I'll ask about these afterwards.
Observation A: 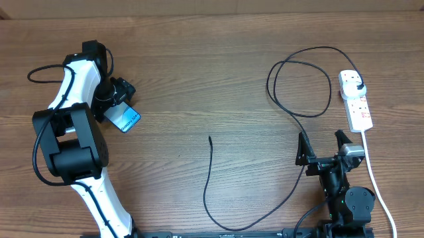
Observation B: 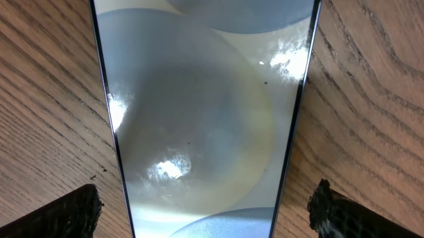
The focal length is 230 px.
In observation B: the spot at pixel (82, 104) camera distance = 0.098 m.
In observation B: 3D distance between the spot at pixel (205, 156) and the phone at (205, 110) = 0.022 m.
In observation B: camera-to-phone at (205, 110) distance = 0.094 m.
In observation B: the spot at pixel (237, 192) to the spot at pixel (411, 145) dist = 0.081 m.
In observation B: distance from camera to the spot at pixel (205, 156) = 0.102 m.
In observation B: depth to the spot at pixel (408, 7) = 0.079 m.
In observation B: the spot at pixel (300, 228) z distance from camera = 0.126 m.
